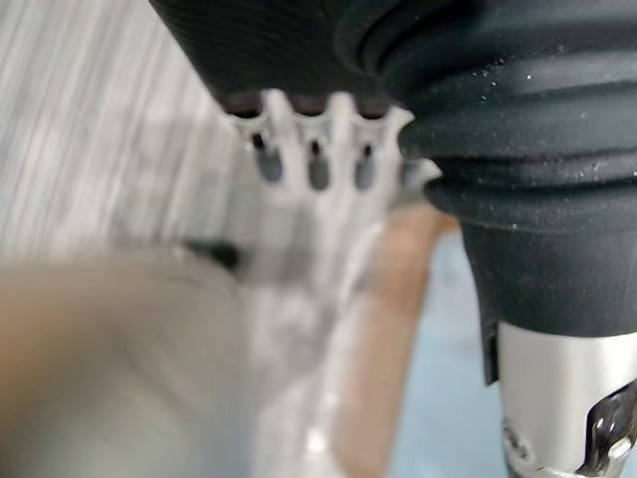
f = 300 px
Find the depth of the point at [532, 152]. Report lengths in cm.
That's 5.2cm.
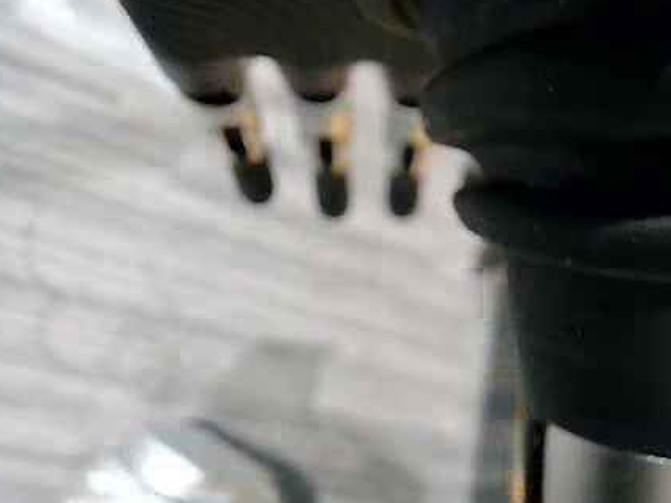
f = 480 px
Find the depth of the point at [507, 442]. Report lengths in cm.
That's 64.3cm.
